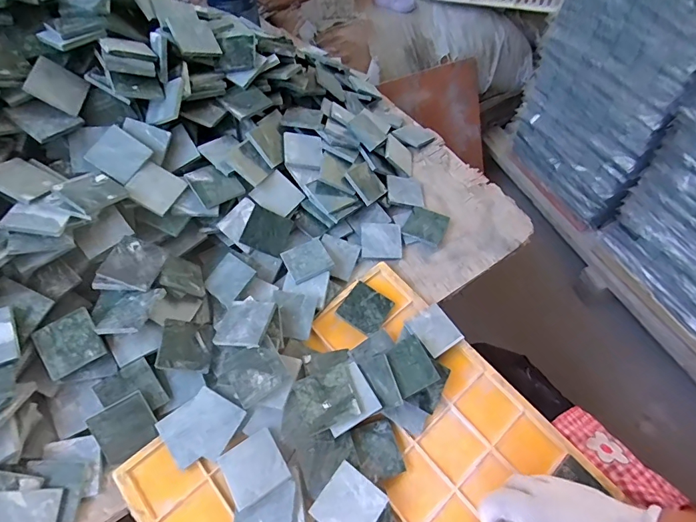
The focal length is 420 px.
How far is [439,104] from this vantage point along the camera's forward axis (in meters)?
1.048

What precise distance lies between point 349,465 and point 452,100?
3.107 feet

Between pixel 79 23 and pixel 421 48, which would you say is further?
pixel 421 48

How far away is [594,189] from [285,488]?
996mm

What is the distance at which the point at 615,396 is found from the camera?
0.898 meters

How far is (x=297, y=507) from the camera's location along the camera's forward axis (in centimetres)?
35.9

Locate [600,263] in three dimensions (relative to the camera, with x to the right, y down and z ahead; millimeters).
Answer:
(632, 6, 1021)

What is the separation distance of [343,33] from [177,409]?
83.7 centimetres

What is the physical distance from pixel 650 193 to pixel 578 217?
0.197m

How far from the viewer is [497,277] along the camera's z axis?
100.4 centimetres

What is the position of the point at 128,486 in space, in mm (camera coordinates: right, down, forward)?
(-195, 202, 384)

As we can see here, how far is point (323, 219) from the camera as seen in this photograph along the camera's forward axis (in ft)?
1.679

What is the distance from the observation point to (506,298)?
1.002 meters

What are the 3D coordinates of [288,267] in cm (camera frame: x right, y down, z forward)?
(-6.7, 0.7, 48.2)

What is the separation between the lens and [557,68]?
3.103ft

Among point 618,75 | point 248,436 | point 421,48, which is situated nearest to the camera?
point 248,436

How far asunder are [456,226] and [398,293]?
13.0cm

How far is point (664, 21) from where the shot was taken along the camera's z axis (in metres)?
0.736

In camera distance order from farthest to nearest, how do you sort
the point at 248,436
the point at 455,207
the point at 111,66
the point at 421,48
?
the point at 421,48 → the point at 455,207 → the point at 111,66 → the point at 248,436

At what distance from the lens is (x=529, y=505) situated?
0.320m

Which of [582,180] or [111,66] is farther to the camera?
[582,180]

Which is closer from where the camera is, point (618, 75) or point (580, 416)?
point (580, 416)

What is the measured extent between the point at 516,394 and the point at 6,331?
1.589 ft
